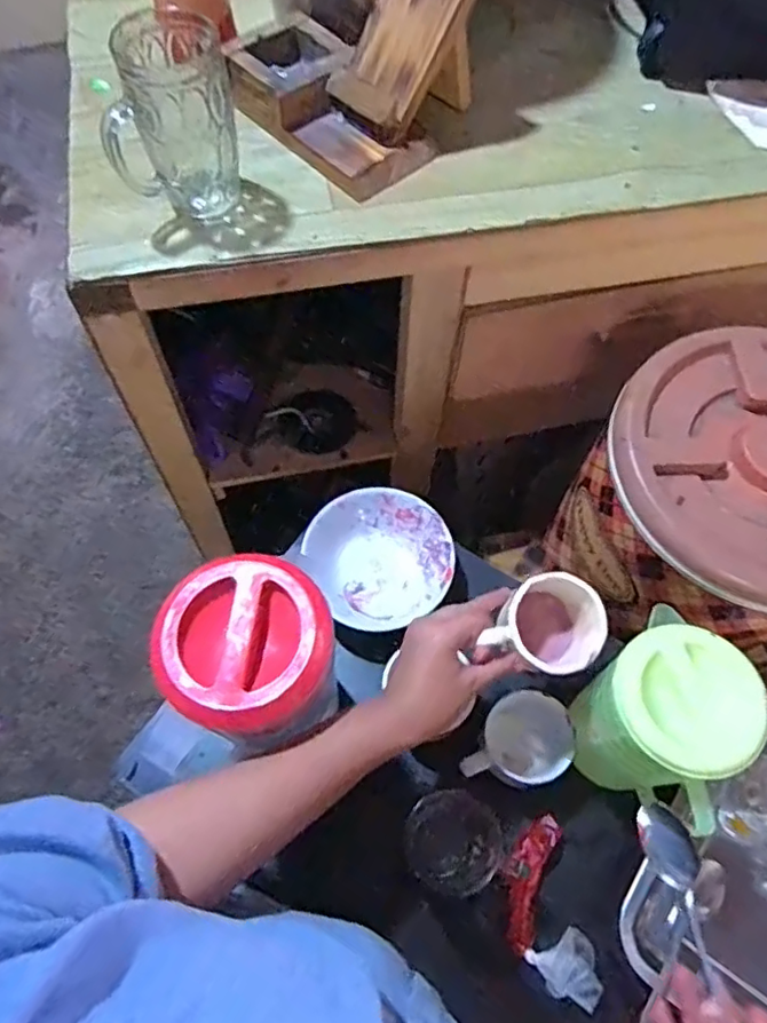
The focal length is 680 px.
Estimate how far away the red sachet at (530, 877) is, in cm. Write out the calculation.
Edges: (550, 815), (515, 953)
Physical size ≈ 12.7 cm
Apparent size = sqrt((550 - 515)^2 + (953 - 815)^2) = 142 px
Depth = focal length * physical size / apparent size = 680 * 12.7 / 142 = 60.8 cm
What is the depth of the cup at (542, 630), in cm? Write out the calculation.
Edges: (503, 604), (604, 644)
Physical size ≈ 8.9 cm
Apparent size = sqrt((604 - 503)^2 + (644 - 604)^2) = 109 px
Depth = focal length * physical size / apparent size = 680 * 8.9 / 109 = 55.5 cm
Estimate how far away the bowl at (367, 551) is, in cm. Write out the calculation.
Edges: (298, 558), (456, 558)
Physical size ≈ 17.0 cm
Apparent size = 456 - 298 = 158 px
Depth = focal length * physical size / apparent size = 680 * 17.0 / 158 = 73.2 cm
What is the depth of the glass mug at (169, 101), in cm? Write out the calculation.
Edges: (167, 8), (182, 218)
Physical size ≈ 16.7 cm
Apparent size = sqrt((182 - 167)^2 + (218 - 8)^2) = 211 px
Depth = focal length * physical size / apparent size = 680 * 16.7 / 211 = 53.8 cm
